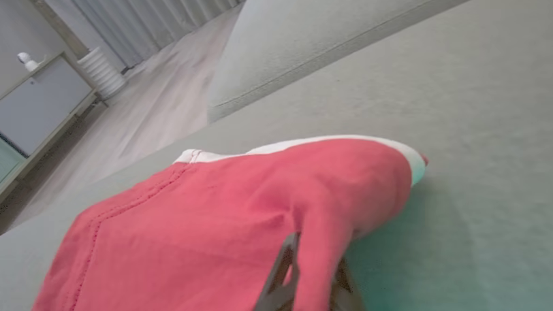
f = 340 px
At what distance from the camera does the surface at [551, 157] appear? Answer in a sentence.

The distance from the camera to the surface at [551, 157] comes out to 4.8 inches.

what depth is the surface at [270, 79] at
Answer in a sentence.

The distance from the camera to the surface at [270, 79] comes out to 19.8 inches.

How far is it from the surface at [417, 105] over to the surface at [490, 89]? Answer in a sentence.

The distance of the surface at [417, 105] from the surface at [490, 89] is about 1.4 inches.

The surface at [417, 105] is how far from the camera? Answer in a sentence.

From where the picture was taken, the surface at [417, 105] is about 7.4 inches away.

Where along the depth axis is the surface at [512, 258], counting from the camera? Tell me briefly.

The depth of the surface at [512, 258] is 3.9 inches.

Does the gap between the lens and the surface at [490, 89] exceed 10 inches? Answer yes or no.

no

